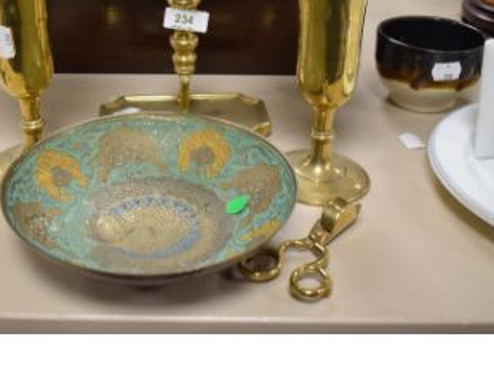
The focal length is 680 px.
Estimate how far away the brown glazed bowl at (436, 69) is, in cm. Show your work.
Edges: (374, 58), (482, 58)
Actual size ≈ 14.2 cm
Size in pixels = 482 − 374 = 108 px
Depth = focal length × actual size ÷ size in pixels = 680 × 14.2 ÷ 108 = 89.4 cm
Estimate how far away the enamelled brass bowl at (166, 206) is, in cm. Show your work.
Edges: (0, 197), (297, 197)
Actual size ≈ 31.2 cm
Size in pixels = 297 − 0 = 297 px
Depth = focal length × actual size ÷ size in pixels = 680 × 31.2 ÷ 297 = 71.4 cm
